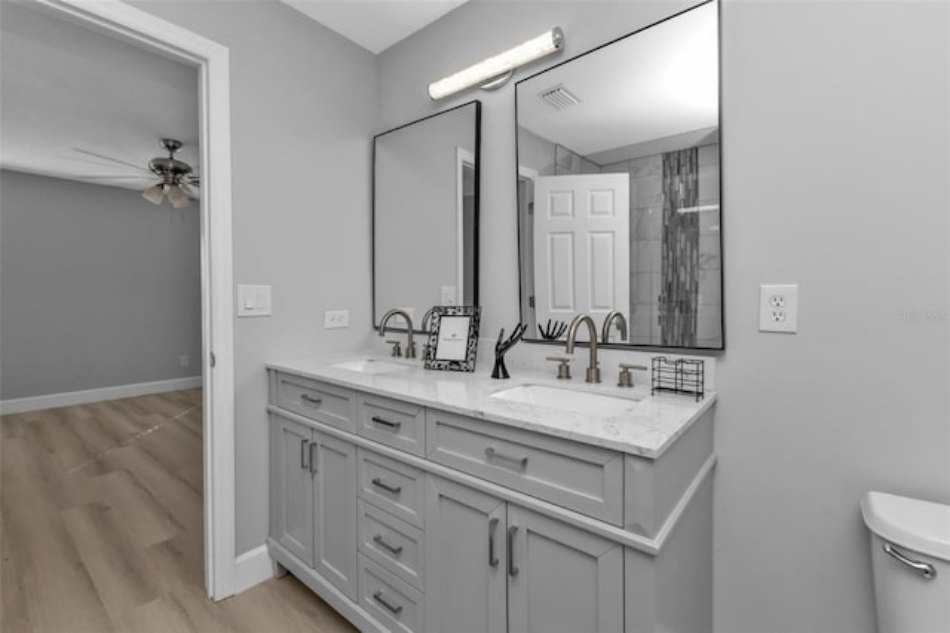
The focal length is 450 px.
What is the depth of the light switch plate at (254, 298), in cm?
180.1
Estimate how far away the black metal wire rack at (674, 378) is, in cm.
130.3
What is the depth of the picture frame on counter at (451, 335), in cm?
178.0
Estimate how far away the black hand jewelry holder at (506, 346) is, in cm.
156.4
